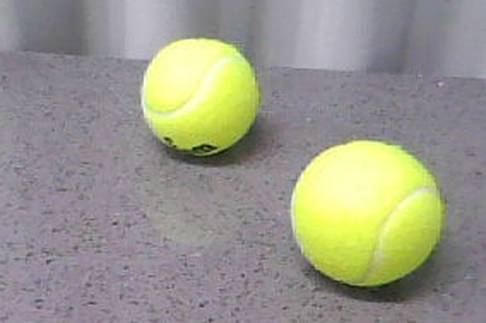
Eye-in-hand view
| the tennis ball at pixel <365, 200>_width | 6 centimeters |
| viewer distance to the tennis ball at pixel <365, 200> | 36 centimeters |
